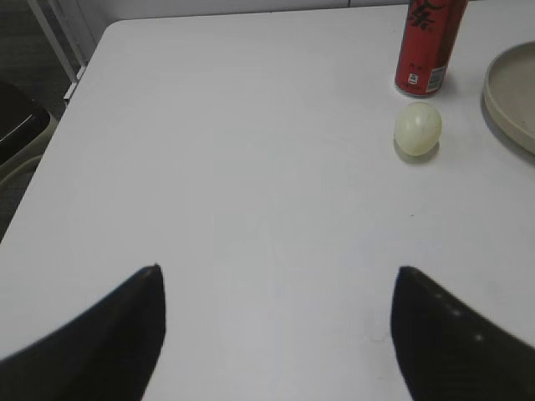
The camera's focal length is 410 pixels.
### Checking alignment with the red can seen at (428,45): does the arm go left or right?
Right.

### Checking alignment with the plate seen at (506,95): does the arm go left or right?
Right.

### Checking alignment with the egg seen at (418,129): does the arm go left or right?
Right.

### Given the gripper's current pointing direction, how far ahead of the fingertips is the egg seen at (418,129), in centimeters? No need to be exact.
29 cm.

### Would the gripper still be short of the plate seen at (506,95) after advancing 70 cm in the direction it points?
Nope.

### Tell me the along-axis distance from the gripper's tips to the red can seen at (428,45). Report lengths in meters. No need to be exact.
0.36 m.

